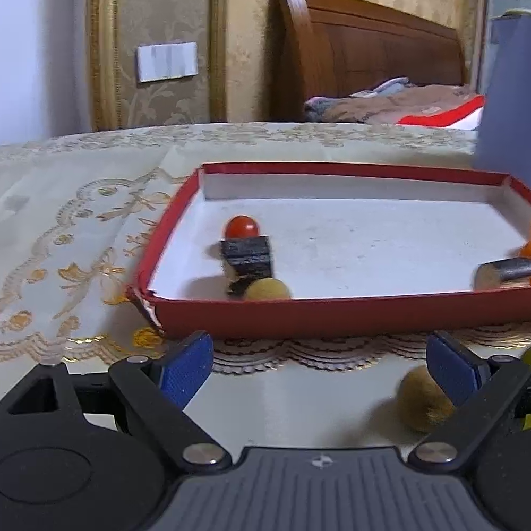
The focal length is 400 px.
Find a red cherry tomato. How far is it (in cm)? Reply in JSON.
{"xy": [246, 224], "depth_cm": 27.6}
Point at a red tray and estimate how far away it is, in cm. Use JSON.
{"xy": [376, 248], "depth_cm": 30.0}
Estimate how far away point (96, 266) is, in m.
0.257
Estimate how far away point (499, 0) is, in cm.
289.2
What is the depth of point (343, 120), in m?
1.116
